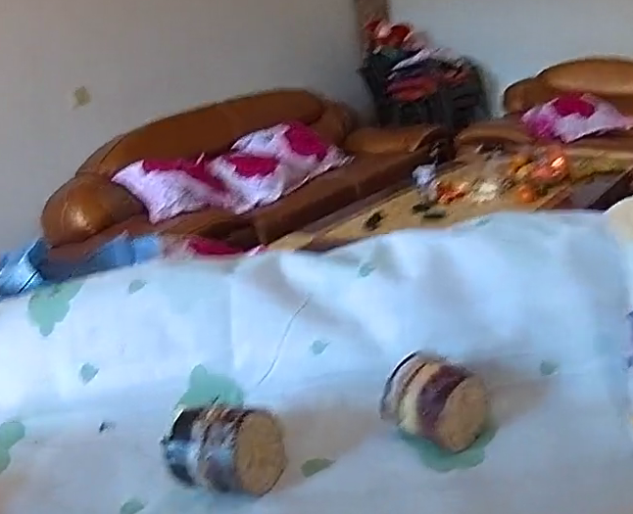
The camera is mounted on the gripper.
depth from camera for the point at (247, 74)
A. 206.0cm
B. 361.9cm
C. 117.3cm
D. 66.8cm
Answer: B
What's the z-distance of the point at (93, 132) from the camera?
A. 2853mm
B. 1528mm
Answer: A
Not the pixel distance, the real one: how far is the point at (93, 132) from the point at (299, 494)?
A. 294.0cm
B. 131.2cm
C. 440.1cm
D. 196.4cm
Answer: A
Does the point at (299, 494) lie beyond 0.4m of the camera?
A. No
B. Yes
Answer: A
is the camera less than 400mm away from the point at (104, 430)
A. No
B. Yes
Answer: B
